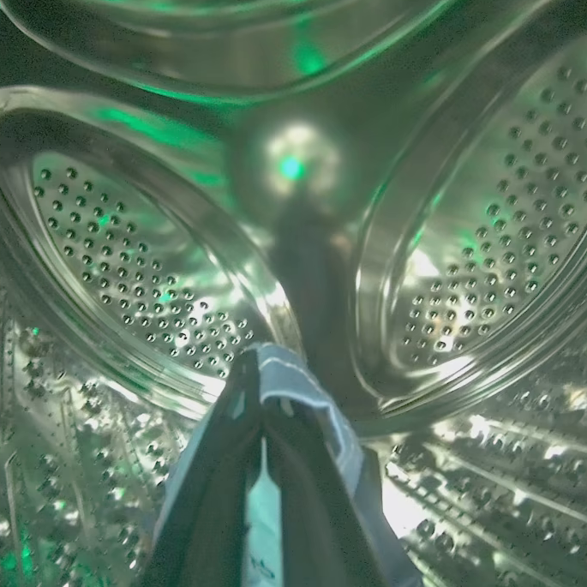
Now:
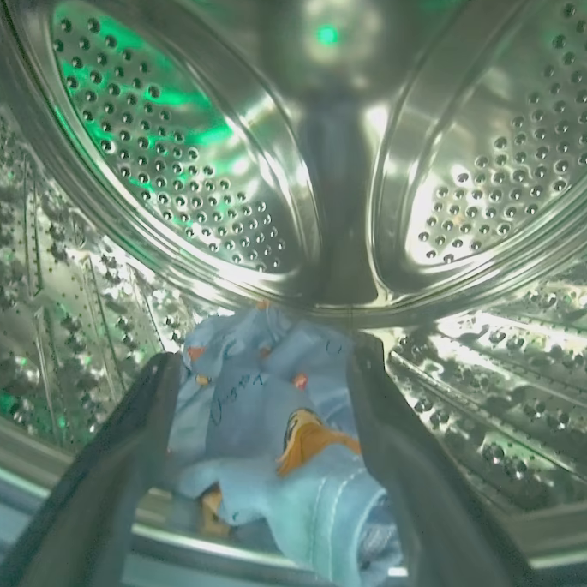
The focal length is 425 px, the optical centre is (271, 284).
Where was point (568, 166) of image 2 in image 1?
[538, 267]
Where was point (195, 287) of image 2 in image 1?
[180, 406]
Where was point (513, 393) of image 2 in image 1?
[520, 509]
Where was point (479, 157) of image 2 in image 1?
[449, 265]
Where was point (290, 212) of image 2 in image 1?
[269, 327]
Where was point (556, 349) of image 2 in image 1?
[556, 457]
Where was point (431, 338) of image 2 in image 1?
[427, 446]
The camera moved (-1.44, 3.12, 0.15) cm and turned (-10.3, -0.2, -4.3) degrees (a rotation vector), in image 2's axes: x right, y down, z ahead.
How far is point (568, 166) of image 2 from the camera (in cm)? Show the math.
In image 1: (538, 267)
Lens distortion: too large to triangulate
Depth by eye: about 29.7 cm
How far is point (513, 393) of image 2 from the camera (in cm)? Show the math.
In image 1: (520, 509)
Lens distortion: too large to triangulate
Depth by eye: about 29.0 cm
